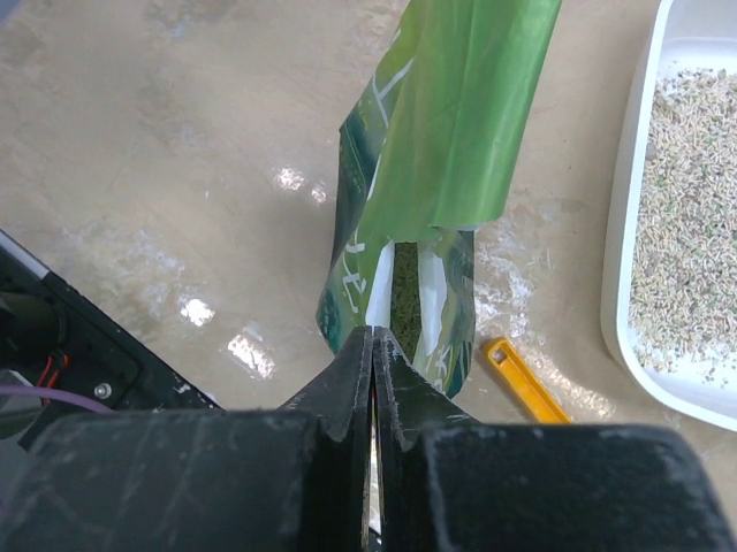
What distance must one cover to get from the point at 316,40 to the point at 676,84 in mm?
341

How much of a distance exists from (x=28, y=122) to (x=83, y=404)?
0.281m

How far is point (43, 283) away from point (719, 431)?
0.607m

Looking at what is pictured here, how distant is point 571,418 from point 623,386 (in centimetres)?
5.2

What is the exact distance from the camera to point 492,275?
0.401 meters

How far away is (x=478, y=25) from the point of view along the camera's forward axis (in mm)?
111

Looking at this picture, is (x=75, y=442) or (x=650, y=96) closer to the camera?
(x=75, y=442)

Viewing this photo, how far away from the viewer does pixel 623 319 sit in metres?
0.313

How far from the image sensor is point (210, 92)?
43.5 centimetres

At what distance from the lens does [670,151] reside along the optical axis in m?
0.399

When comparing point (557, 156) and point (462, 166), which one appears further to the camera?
point (557, 156)

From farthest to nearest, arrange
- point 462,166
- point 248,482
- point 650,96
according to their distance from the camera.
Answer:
point 650,96 → point 462,166 → point 248,482

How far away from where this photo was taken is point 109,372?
39.2cm

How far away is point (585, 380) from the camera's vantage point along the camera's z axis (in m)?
0.386

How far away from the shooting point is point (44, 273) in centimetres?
41.5

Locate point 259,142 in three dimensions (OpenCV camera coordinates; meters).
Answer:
(-0.111, -0.133, 0.426)

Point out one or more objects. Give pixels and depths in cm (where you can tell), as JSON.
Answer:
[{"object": "litter", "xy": [691, 208], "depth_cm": 38.7}, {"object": "orange-yellow scoop handle", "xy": [524, 381], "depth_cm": 37.7}, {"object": "bag", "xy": [449, 138]}]

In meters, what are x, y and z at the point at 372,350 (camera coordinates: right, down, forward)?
(-0.001, 0.018, 0.120)
